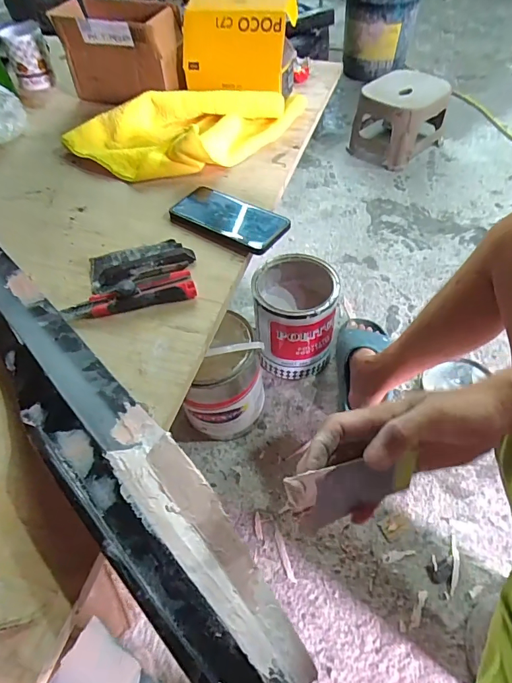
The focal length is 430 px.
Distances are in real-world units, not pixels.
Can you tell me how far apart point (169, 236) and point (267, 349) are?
0.369 meters

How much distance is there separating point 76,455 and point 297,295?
63.0 cm

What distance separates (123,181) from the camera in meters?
0.684

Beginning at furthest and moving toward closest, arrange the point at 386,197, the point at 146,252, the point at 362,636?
the point at 386,197
the point at 362,636
the point at 146,252

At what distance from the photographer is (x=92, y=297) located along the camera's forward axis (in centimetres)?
50.4

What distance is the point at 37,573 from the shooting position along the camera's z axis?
336 millimetres

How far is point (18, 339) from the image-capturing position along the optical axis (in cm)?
45.5

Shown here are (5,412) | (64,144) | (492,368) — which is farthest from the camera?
(492,368)

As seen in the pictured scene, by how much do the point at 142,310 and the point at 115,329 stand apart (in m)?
0.039

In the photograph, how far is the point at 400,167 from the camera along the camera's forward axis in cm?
134.9

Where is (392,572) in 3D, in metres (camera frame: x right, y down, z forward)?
(0.220, 0.370, 0.685)

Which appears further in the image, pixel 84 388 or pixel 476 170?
pixel 476 170

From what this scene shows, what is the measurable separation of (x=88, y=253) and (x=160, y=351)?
20.3cm

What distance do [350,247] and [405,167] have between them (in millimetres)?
414

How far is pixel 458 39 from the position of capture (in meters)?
1.955

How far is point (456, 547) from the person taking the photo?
27.45 inches

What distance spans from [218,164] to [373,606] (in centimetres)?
73.3

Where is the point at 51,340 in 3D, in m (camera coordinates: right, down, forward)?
(-0.222, -0.001, 0.462)

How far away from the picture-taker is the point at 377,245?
1.160m

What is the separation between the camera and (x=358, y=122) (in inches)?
56.47

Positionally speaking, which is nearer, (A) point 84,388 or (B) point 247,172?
(A) point 84,388

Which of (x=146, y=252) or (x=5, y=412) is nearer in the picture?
(x=5, y=412)

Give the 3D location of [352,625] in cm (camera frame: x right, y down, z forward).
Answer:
(14.7, 43.2, 64.9)
